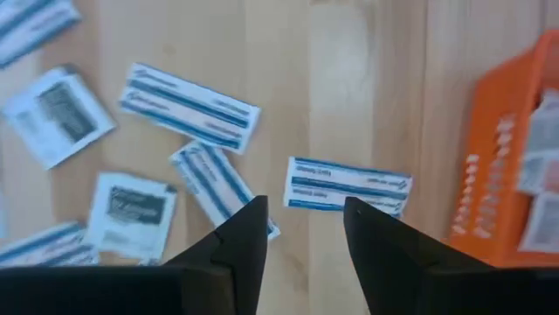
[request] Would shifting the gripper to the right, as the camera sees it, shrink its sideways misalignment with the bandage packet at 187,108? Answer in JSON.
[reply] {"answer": "no"}
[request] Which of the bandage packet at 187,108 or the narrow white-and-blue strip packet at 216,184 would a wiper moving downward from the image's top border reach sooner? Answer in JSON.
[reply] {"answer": "the bandage packet"}
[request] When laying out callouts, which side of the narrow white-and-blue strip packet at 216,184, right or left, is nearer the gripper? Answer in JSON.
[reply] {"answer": "right"}
